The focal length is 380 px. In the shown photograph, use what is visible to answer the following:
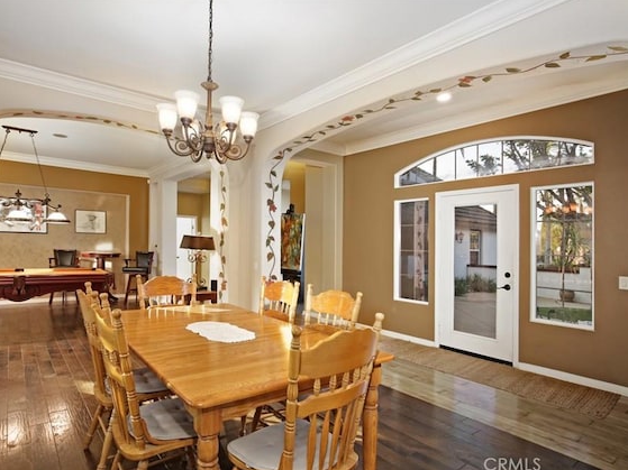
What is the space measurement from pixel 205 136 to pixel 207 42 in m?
0.91

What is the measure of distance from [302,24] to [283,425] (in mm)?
2516

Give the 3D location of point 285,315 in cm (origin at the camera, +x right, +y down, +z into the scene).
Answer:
(-22, 62, 290)

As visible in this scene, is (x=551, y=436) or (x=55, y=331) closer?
(x=551, y=436)

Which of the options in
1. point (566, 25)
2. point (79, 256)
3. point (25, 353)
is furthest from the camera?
point (79, 256)

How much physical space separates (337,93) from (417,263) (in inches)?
100

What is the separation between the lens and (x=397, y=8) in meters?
2.49

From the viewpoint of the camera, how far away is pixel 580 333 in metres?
3.67

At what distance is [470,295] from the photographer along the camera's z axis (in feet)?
15.0

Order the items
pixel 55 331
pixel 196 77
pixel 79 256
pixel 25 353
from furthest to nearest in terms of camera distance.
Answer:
pixel 79 256 → pixel 55 331 → pixel 25 353 → pixel 196 77

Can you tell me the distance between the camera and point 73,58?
10.2 ft

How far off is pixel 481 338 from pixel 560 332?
83cm

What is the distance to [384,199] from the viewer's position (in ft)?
17.8

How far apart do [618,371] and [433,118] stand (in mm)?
3122

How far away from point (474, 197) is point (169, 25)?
360 cm

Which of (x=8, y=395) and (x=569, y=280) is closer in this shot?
(x=8, y=395)

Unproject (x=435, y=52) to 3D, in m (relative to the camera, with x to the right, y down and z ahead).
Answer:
(0.89, -1.34, 2.83)

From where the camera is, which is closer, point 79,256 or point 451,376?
point 451,376

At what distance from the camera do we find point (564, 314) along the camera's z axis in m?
3.81

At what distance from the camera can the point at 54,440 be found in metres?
2.34

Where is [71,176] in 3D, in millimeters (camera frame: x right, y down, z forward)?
(-4977, -1196, 7652)

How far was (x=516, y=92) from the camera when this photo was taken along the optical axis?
3843mm

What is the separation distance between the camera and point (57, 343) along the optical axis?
178 inches
